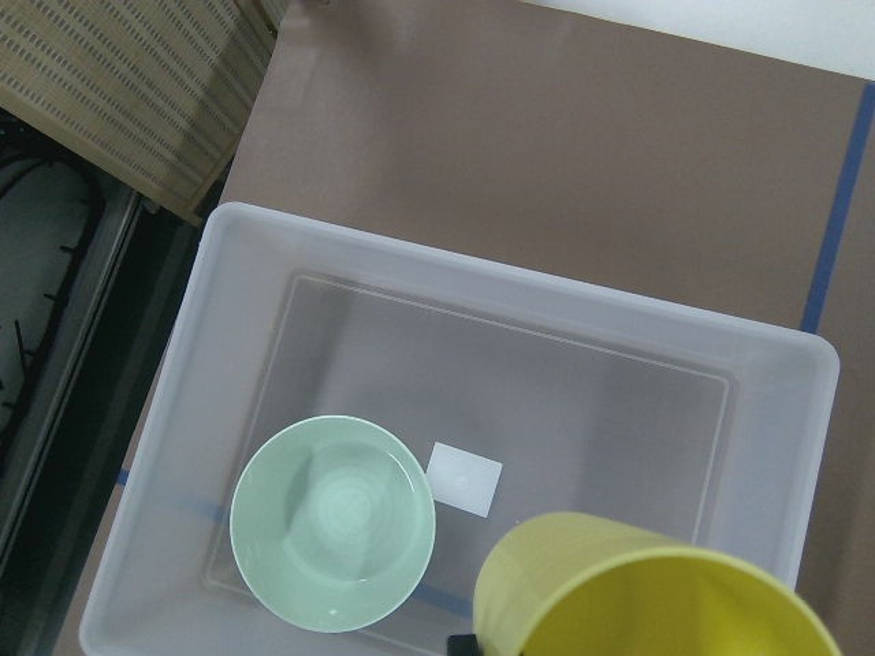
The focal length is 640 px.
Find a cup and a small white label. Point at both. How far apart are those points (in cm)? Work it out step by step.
Cup: at (656, 593), depth ≈ 20.1 cm
Small white label: at (465, 479), depth ≈ 40.2 cm
Difference in the image plane ≈ 5.3 cm
Depth difference = 40.2 − 20.1 = 20.1 cm
Straight-line distance = √(difference in the image plane² + depth difference²) = √(5.3² + 20.1²) = 20.8 cm
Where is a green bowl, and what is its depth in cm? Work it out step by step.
Pixel: (332, 522)
Opposite edges: (229, 524), (435, 524)
Size in the image = 435 − 229 = 206 px
Real size ≈ 11.8 cm
Depth = focal length × real size / size in the image = 640 × 11.8 / 206 = 36.7 cm
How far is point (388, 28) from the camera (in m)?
0.452
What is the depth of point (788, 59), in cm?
42.5
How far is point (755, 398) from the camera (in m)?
0.367
